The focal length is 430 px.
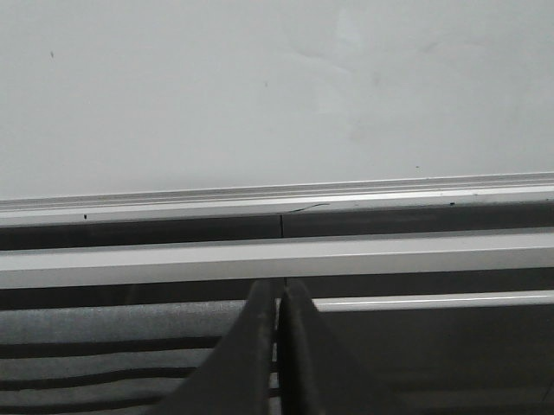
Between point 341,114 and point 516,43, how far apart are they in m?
0.089

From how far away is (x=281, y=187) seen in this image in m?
0.258

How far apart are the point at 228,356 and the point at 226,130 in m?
0.173

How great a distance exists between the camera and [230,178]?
0.254 m

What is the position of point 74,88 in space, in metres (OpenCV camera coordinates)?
(-0.105, -0.053, 0.223)

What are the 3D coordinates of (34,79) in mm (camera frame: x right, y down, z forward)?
(-124, -57, 220)

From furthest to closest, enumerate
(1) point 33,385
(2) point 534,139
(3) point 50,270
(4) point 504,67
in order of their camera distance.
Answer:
1. (1) point 33,385
2. (3) point 50,270
3. (2) point 534,139
4. (4) point 504,67

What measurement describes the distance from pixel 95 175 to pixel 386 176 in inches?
6.78

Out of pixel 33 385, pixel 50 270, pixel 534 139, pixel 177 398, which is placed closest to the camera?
pixel 177 398

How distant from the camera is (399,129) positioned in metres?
0.235

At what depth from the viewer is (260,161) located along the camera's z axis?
0.811 ft

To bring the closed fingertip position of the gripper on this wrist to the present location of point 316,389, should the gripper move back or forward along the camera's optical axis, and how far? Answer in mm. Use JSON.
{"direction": "back", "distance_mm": 49}

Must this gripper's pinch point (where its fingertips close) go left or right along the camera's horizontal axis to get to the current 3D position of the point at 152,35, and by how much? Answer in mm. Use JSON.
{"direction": "left", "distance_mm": 60}

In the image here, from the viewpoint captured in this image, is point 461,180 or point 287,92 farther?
point 461,180

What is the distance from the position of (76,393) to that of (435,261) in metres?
0.321

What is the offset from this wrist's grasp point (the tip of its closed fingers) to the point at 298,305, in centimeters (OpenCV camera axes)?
(0.5, -0.7, -2.0)

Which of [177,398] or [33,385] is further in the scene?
[33,385]

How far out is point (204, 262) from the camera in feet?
0.940

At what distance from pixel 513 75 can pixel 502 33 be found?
0.024 m

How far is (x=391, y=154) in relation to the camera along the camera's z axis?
0.244m

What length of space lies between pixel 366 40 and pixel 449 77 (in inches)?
1.89

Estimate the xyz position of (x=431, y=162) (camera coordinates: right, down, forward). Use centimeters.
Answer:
(8.9, -1.6, 24.8)

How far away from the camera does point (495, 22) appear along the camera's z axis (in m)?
0.202

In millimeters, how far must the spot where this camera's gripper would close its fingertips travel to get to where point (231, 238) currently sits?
175

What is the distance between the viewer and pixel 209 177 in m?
0.254

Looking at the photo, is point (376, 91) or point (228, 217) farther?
point (228, 217)

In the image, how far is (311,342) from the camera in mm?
81
